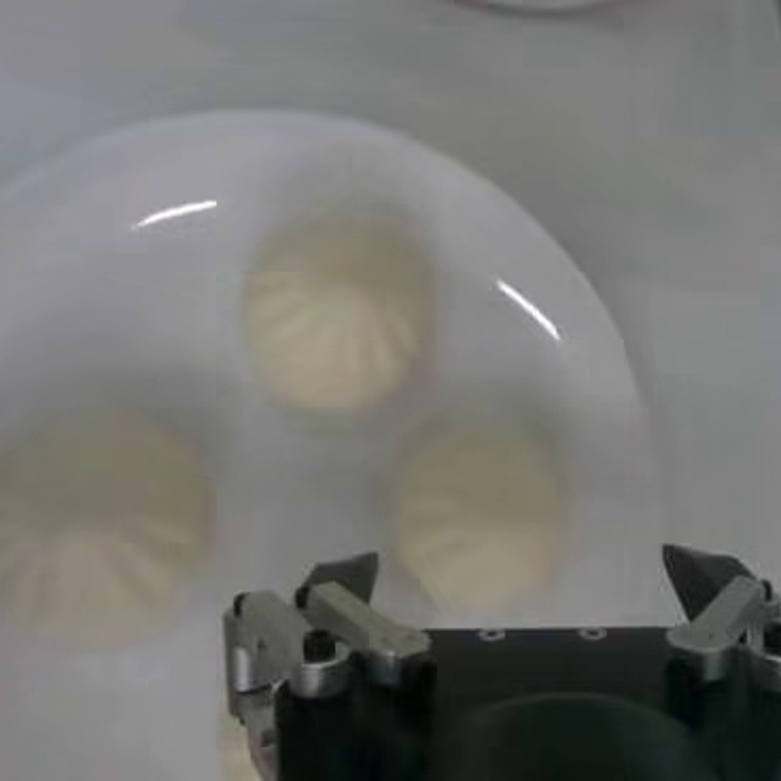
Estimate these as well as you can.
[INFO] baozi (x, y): <480, 510>
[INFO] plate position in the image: <128, 234>
